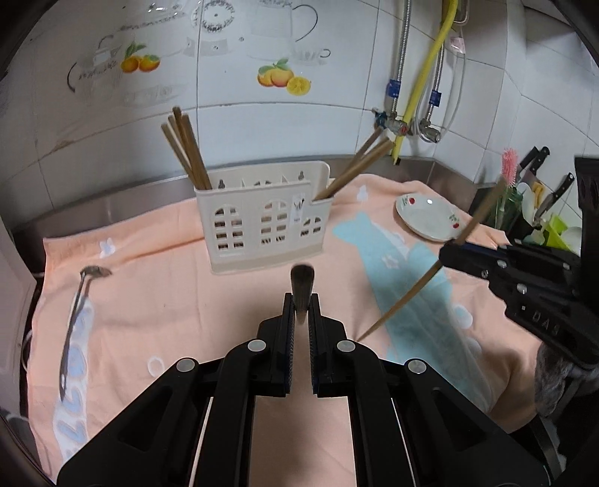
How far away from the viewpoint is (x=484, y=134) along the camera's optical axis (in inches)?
16.64

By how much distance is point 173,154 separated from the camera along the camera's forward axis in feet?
1.067

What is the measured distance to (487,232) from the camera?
441 mm

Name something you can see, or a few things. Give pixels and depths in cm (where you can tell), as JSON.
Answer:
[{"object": "peach towel", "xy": [179, 299], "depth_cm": 28.9}, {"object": "spoon", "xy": [76, 303]}, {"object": "plate", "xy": [426, 217], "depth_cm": 51.6}, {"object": "cream rack", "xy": [262, 228], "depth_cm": 31.1}]

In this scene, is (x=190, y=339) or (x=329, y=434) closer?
(x=329, y=434)

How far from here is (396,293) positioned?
0.340m

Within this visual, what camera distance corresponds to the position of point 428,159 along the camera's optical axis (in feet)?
1.917

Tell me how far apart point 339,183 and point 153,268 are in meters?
0.324

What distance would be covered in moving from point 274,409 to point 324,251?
0.272m

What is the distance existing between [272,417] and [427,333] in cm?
24.0

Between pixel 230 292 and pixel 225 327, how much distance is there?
56 millimetres

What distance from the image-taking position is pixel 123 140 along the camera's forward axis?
0.263 metres

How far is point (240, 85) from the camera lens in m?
0.303

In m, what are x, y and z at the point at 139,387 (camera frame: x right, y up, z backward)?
(-0.191, -0.172, -0.181)

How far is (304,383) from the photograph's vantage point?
0.226 m

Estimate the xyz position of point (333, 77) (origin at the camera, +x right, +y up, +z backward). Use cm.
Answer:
(6.1, 30.9, -35.2)

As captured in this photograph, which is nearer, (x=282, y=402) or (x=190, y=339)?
(x=282, y=402)
